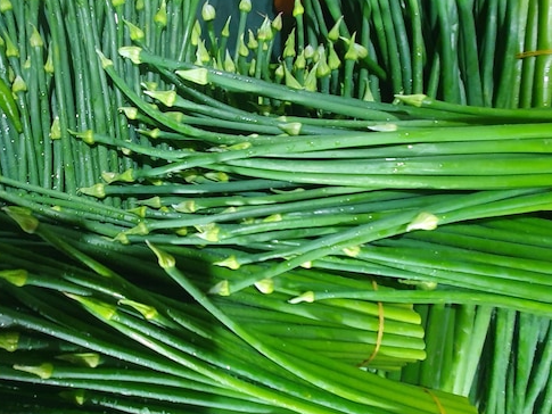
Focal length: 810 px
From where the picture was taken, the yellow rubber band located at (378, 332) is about 43.9 centimetres away.
